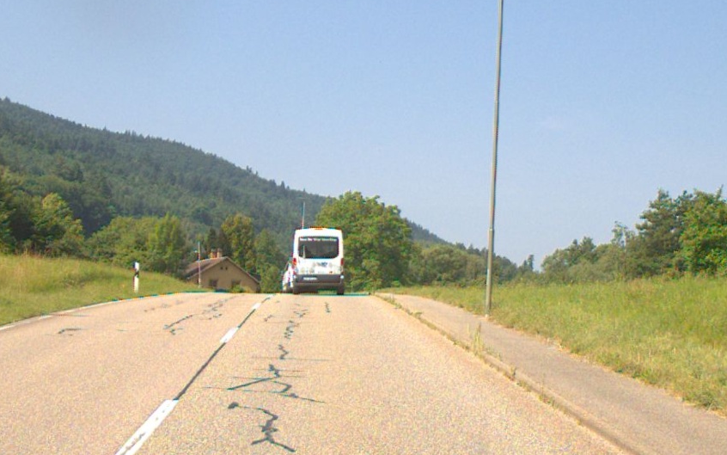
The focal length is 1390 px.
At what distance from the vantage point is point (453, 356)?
64.2 feet

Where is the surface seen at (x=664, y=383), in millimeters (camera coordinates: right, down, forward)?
(3323, 1635, 15320)

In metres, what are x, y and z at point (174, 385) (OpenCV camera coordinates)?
(-2.04, 1.62, 14.90)

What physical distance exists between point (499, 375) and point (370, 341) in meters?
5.98

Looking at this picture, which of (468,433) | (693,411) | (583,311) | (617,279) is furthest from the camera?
(617,279)

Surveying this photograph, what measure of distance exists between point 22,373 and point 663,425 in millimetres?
7590

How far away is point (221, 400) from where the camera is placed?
13.6m

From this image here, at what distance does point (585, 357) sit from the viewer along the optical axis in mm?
18922

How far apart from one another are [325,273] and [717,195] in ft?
53.5

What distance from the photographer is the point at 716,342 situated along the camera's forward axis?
17051mm

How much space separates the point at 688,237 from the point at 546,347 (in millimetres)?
36124

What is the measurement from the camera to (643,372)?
16.2 metres

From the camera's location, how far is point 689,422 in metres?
11.9

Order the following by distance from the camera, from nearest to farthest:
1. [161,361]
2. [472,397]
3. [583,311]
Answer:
[472,397] < [161,361] < [583,311]

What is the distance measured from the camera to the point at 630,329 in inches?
773

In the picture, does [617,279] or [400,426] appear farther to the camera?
[617,279]

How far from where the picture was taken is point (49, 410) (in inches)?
491

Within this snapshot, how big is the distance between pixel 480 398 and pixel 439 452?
12.8 ft

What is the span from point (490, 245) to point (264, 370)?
547 inches

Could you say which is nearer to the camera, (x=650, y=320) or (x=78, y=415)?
(x=78, y=415)

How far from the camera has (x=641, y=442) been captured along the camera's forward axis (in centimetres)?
1048

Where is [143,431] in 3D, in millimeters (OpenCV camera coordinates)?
(-1773, 1565, 11176)
